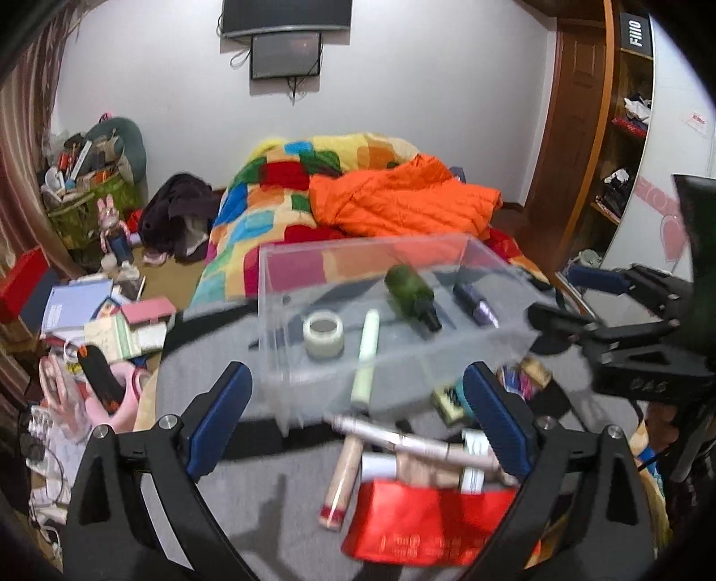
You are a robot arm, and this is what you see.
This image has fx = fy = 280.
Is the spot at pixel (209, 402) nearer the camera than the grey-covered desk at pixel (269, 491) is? yes
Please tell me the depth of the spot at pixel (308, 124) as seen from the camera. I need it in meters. Close to 1.466 meters.
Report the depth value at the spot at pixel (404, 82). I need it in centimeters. Estimated at 138.9 centimeters.
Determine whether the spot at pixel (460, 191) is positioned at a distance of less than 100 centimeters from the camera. yes
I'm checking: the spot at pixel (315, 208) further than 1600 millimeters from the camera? no
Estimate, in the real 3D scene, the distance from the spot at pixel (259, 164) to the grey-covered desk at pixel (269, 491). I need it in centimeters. Approximately 87.1 centimeters.
